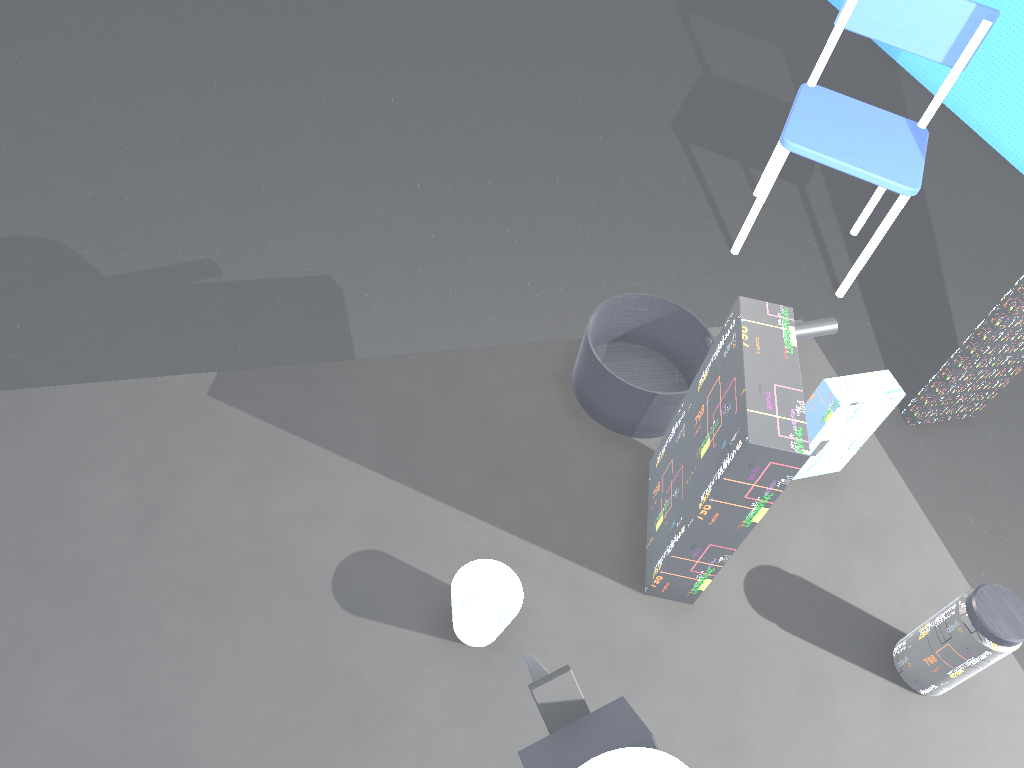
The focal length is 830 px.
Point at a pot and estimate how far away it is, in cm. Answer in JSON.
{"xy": [646, 359], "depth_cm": 114.4}
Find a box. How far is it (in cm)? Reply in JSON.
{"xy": [846, 417], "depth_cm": 95.9}
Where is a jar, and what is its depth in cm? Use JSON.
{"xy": [961, 639], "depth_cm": 81.9}
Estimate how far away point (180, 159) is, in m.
2.684
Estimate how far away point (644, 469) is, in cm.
103.0
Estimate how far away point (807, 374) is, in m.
1.186
